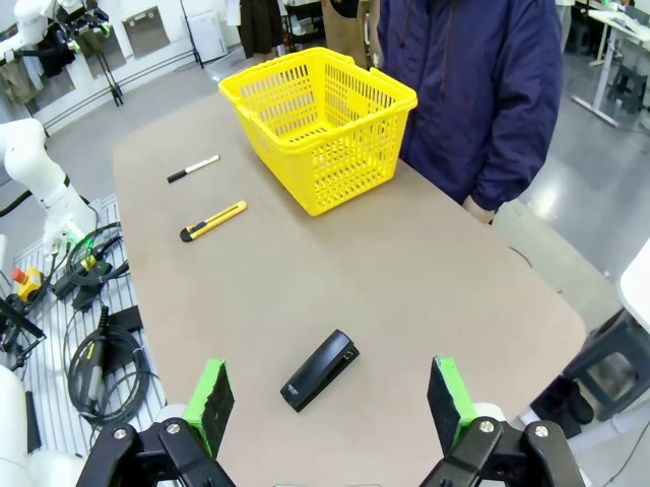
Question: Which of the two, the yellow-and-black utility knife @ (214, 219) or the black cap @ (177, 177), is further from the camera?
Answer: The more distant is the black cap.

Question: How far apart, point to point, are the yellow-and-black utility knife @ (214, 219) and the black stapler @ (320, 368)?
Answer: Roughly 0.38 m.

Question: Relative to the black stapler @ (320, 368), how far back does the yellow basket @ (320, 122) sit?
Answer: Something like 0.41 m.

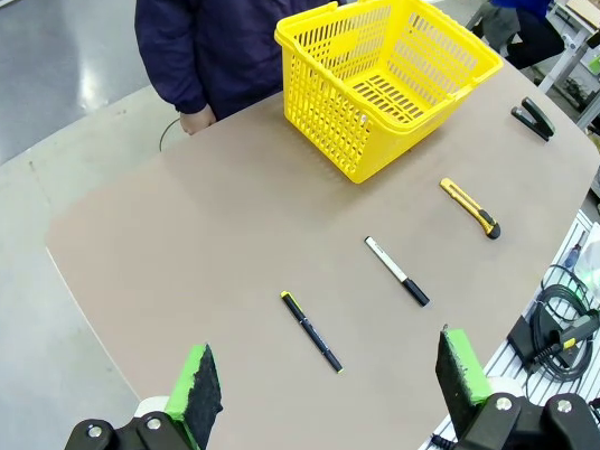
Question: Which of the two, the basket @ (391, 62) or the pen @ (312, 331), is further from the camera?
Answer: The more distant is the basket.

Question: How far apart, point to point, are the pen @ (312, 331) and the marker @ (396, 270)?
Answer: Roughly 0.16 m.

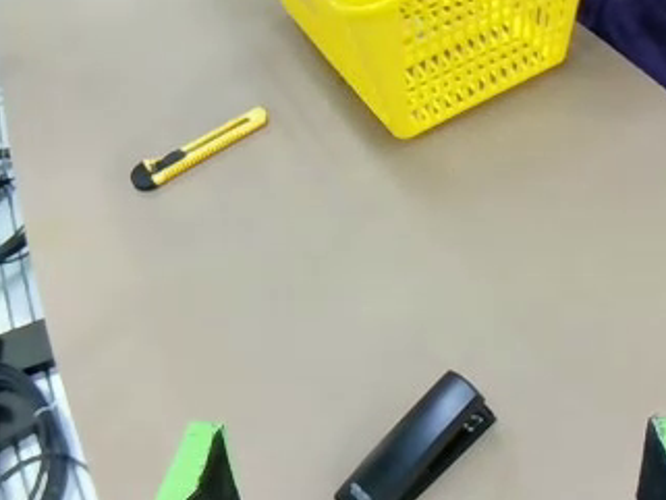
Question: Which of the two, point (102, 77) or the stapler @ (418, 453), is further from the camera?
Answer: The more distant is point (102, 77).

Question: How far apart, point to point, are the stapler @ (418, 453) and point (519, 65)?
Answer: Roughly 0.37 m.

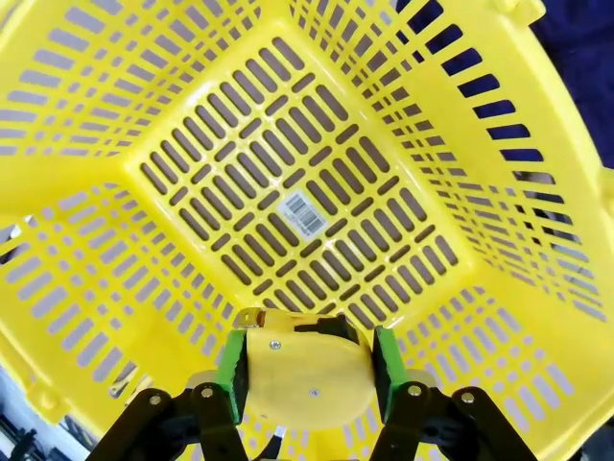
Question: Which of the two, the yellow basket @ (289, 144) or the small yellow tape measure @ (305, 379), is further from the camera?
Answer: The more distant is the yellow basket.

Question: How far apart, point to point, are point (201, 367) and the small yellow tape measure @ (305, 379)?
Answer: Roughly 0.12 m.

